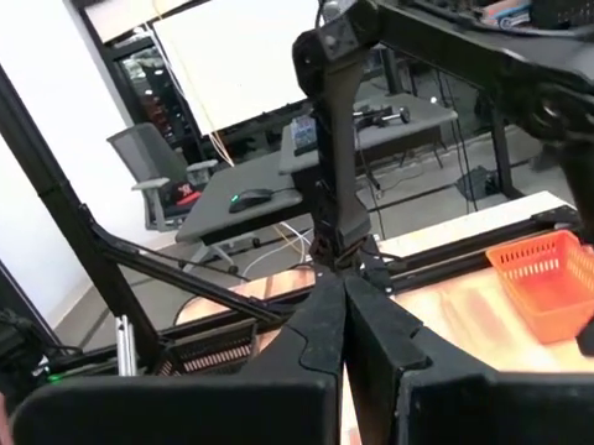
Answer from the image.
Measured from the camera, the farther of pixel (564, 281) and pixel (218, 152) is pixel (218, 152).
Pixel (150, 101) appears at a camera distance of 346 cm.
Seen from the camera, pixel (182, 56) lies further off than pixel (407, 303) by about 229 cm.
